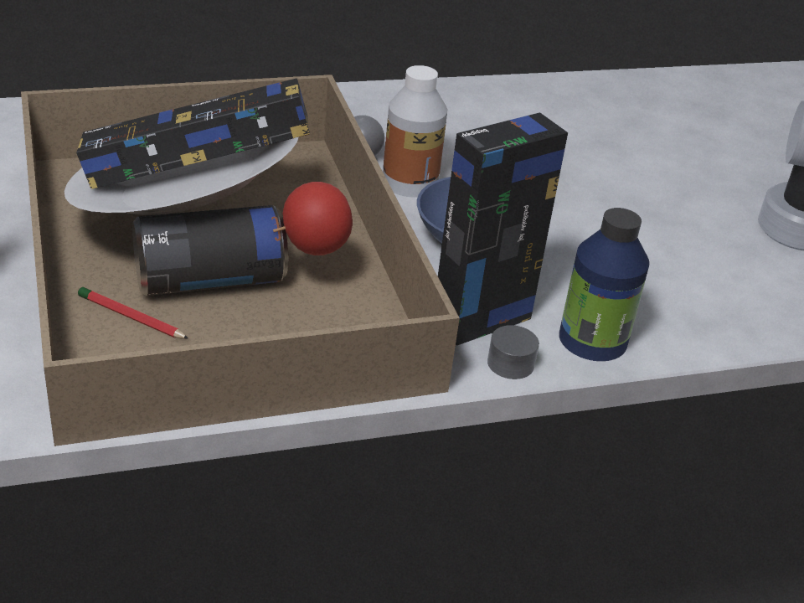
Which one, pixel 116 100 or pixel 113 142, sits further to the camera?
pixel 116 100

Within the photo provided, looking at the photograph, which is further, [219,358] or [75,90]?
[75,90]

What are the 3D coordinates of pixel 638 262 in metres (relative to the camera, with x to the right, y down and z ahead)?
(0.187, -0.031, 0.910)

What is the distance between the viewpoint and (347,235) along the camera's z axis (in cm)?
95.1

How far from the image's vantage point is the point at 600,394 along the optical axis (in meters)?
0.942

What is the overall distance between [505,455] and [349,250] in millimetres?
828

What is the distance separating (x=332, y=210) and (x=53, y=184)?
318 millimetres

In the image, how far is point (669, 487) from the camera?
1.771 meters

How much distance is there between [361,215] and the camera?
3.568 feet

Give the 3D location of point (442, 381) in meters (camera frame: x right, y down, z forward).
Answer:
(0.032, 0.063, 0.900)

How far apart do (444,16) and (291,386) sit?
2.399 m

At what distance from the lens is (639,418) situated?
6.200 ft

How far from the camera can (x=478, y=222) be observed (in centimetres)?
88.2

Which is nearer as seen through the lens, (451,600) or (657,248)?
(657,248)

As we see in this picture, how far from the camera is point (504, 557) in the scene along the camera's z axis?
1.632m

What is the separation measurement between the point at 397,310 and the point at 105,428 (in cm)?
27.3

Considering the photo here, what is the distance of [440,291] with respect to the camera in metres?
0.888
